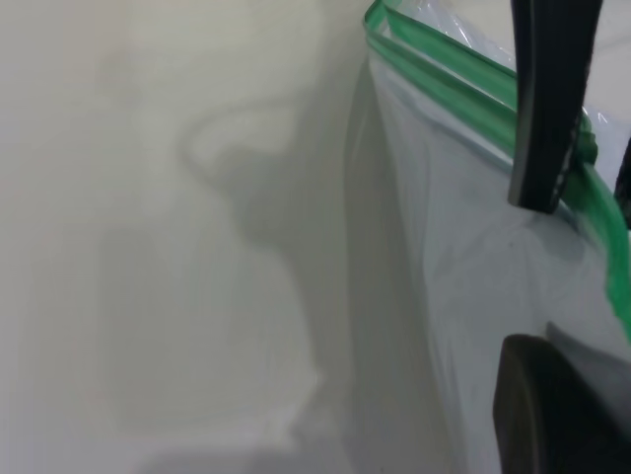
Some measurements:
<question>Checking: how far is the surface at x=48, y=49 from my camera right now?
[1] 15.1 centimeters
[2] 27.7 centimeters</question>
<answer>2</answer>
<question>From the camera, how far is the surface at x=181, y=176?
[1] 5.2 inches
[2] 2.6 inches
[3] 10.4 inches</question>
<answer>3</answer>
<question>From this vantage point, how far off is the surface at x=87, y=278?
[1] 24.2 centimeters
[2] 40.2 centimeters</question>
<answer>1</answer>
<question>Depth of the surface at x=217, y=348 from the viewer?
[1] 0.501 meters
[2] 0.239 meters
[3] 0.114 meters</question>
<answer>2</answer>
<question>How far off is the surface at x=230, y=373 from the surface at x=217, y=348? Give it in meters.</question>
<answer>0.011 meters.</answer>
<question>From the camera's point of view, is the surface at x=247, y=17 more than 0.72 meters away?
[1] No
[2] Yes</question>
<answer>1</answer>
